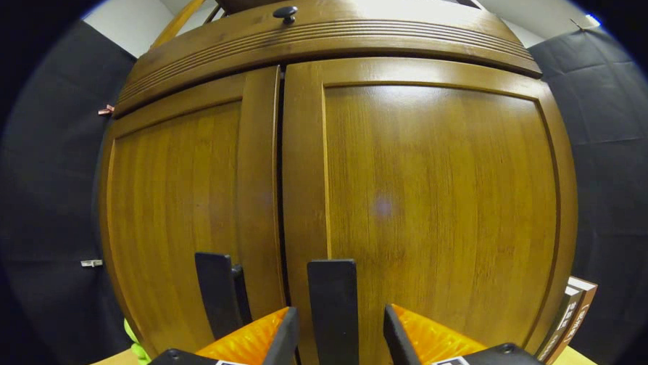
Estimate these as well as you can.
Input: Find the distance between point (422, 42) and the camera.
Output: Roughly 17.2 cm.
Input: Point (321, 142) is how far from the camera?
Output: Roughly 17.2 cm from the viewpoint.
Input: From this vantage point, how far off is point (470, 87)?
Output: Somewhere near 15.8 cm.
